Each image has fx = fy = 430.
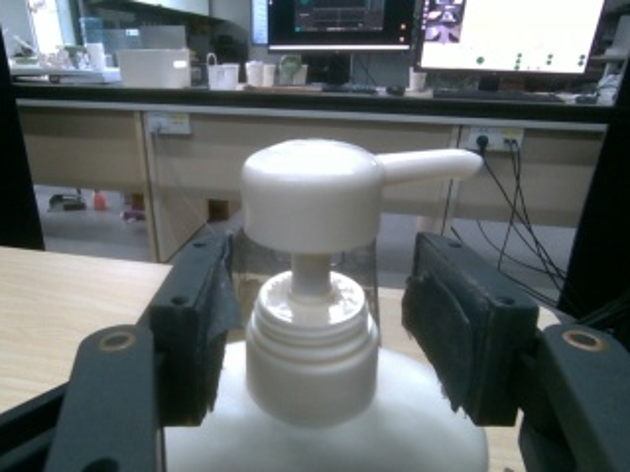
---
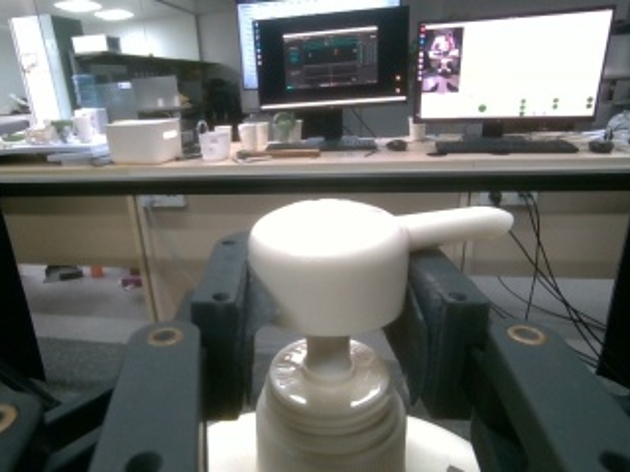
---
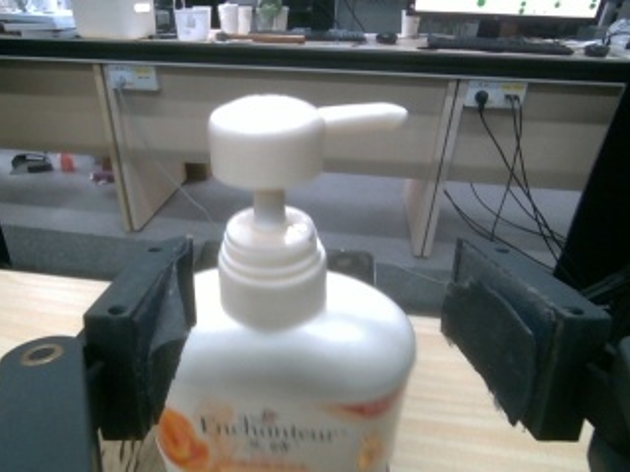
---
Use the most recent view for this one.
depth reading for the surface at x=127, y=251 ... 5.4 feet.
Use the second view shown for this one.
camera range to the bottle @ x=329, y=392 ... 0.3 feet.
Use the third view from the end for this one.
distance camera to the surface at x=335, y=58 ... 6.3 feet.
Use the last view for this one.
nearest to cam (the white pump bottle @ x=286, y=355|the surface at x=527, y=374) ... The surface at x=527, y=374.
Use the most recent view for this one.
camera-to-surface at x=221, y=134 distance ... 0.4 feet.
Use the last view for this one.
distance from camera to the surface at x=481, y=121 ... 4.7 feet.
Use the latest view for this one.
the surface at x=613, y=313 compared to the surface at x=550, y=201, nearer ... The surface at x=613, y=313.
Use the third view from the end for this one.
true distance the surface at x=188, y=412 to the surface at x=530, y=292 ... 6.5 feet.
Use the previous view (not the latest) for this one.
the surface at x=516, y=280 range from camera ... 5.4 feet.
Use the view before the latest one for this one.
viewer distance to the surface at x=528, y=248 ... 5.0 feet.
